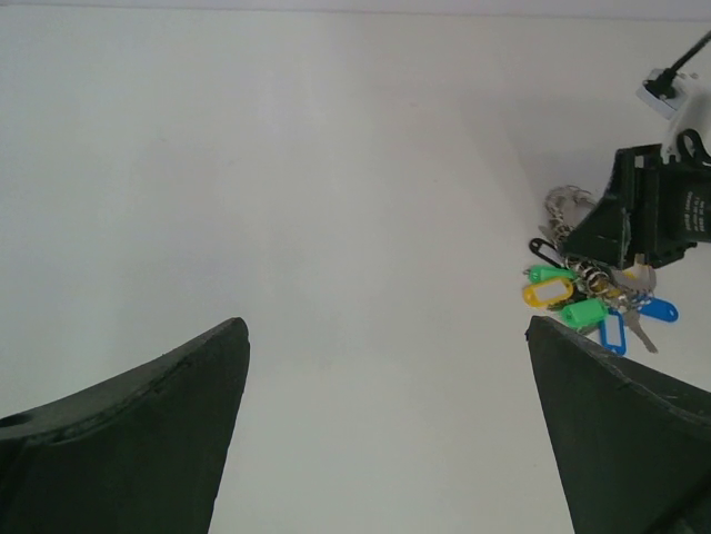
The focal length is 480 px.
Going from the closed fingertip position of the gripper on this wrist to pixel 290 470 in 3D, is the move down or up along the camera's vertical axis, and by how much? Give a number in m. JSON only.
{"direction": "down", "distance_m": 0.127}

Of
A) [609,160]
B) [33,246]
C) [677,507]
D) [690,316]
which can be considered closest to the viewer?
[677,507]

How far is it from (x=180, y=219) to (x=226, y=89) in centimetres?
17.1

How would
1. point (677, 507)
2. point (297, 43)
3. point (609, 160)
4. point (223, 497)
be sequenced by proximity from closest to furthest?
point (677, 507)
point (223, 497)
point (609, 160)
point (297, 43)

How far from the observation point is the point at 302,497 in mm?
337

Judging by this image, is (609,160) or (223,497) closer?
(223,497)

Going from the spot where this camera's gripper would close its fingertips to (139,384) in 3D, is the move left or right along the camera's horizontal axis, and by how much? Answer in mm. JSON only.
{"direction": "left", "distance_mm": 52}

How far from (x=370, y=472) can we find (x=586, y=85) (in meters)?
0.546

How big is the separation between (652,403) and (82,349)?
39.2 centimetres

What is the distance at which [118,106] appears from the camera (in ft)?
1.629

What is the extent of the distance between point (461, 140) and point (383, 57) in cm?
15.1

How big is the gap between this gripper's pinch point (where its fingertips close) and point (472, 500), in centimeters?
26.0

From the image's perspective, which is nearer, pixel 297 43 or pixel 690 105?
pixel 690 105

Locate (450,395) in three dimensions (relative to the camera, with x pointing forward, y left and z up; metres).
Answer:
(0.383, -0.078, -0.104)

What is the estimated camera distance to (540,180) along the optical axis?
0.509 m

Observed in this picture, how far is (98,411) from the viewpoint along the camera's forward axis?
0.081 m

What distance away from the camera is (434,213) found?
473mm

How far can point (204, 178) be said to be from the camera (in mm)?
465

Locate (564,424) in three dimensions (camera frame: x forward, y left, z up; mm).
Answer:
(116, -53, -40)

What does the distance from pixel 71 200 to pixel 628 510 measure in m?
0.473

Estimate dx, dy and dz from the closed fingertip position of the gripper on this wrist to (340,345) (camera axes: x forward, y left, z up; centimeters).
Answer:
(24.7, 2.2, -4.6)

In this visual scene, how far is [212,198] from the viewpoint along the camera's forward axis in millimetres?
454

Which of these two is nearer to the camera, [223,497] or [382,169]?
[223,497]

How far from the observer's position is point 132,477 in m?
0.087

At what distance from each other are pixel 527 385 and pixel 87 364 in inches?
13.57

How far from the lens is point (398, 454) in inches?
14.04

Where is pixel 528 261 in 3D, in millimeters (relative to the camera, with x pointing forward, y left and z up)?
(455, -169, 5)
